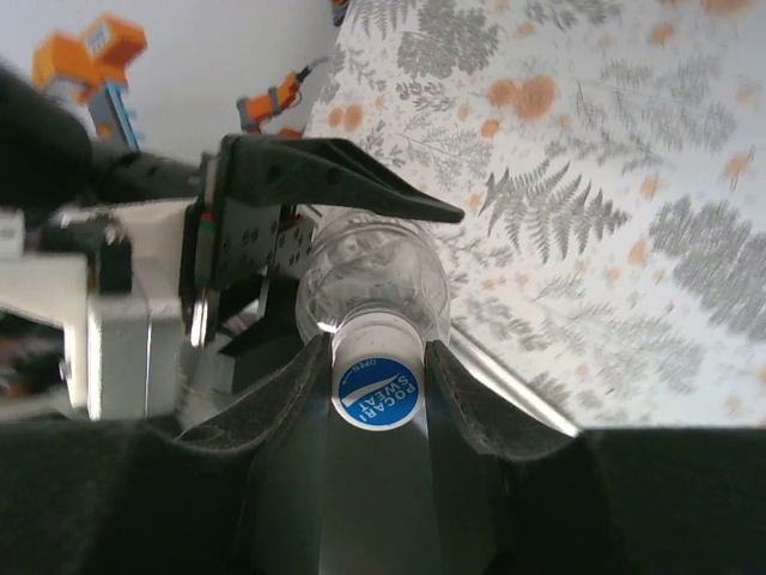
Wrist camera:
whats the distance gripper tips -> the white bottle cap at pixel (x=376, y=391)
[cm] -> about 1.7 centimeters
